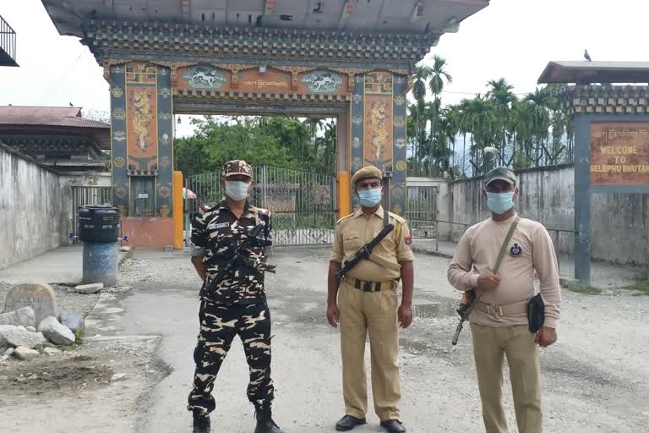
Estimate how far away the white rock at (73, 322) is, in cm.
666.0
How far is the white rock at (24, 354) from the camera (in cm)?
561.7
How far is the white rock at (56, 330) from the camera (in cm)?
612.1
